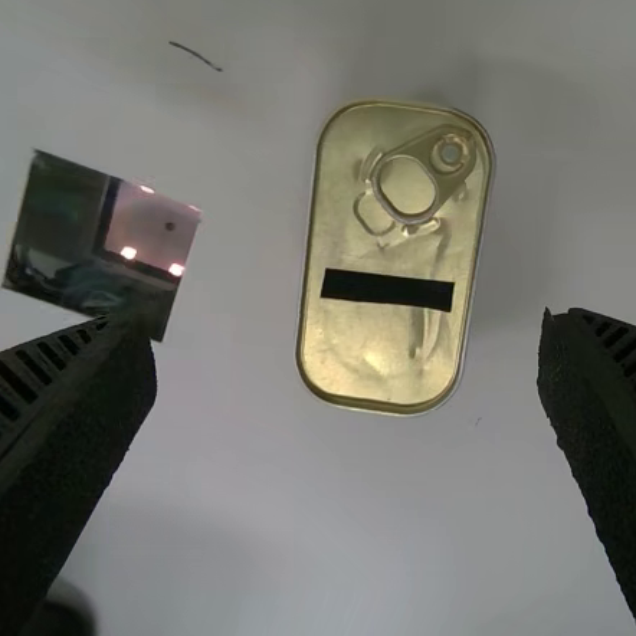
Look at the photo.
> Looking through the camera, how would the gold tin at 403,169 have to move, left/right, up/down and forward/back, to end up at the black strip at 343,284?
A. left: 2 cm, down: 4 cm, forward: 1 cm
B. left: 2 cm, up: 4 cm, forward: 1 cm
A. left: 2 cm, down: 4 cm, forward: 1 cm
> Based on the image, is the gold tin at 403,169 more than 9 cm across?
A. Yes
B. No
B. No
